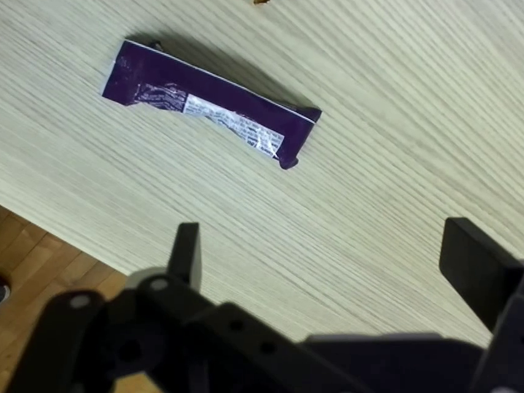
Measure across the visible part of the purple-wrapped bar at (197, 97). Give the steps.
True size ≈ 13.4 cm
Opposite edges: (114, 64), (305, 140)
Apparent size = √((305 - 114)² + (140 - 64)²) = 206 px
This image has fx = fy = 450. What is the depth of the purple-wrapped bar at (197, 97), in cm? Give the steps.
Distance = focal length × true size / apparent size = 450 × 13.4 / 206 = 29.3 cm
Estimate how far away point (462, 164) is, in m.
0.33
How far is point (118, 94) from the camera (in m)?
0.29
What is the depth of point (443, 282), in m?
0.39
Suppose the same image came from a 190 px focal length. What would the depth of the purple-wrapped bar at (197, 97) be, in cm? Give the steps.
Distance = focal length × true size / apparent size = 190 × 13.4 / 206 = 12.4 cm
